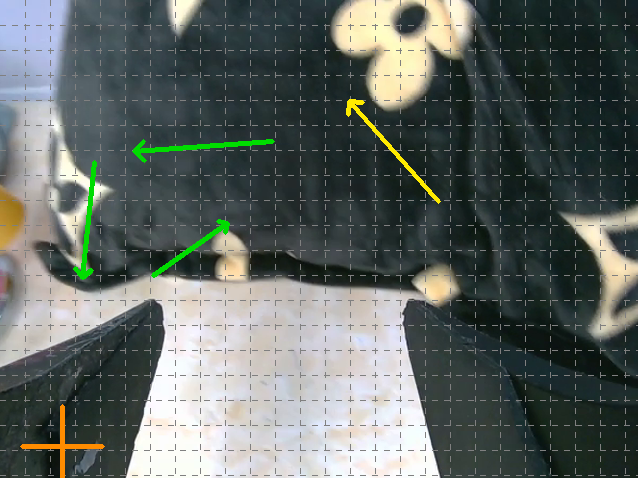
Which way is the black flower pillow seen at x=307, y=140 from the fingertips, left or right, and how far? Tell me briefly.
Probably 1.3 centimetres right.
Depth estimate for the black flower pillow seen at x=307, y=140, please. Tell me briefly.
I'd say 31.4 centimetres.
